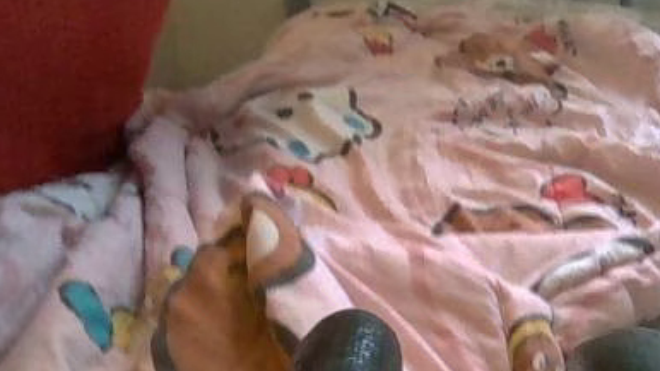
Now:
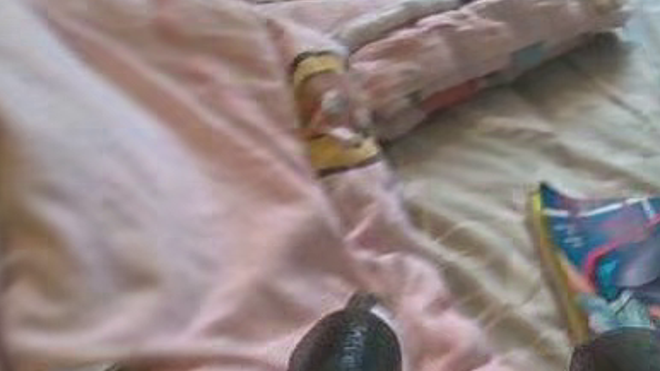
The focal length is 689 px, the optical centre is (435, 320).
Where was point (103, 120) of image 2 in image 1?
out of view
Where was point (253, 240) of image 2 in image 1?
out of view
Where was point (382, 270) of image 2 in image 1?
out of view
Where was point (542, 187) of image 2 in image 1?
out of view
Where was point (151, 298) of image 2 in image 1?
out of view
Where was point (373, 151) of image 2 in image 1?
out of view
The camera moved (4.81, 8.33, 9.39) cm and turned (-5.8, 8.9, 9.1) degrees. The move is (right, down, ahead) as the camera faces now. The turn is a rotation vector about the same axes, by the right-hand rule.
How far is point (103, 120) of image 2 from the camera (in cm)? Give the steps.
Match in image 1: out of view, so can't triangulate
Depth by eye ~ 25.2 cm
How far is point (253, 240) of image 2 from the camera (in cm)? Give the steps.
Match in image 1: out of view, so can't triangulate
Depth by eye ~ 26.3 cm
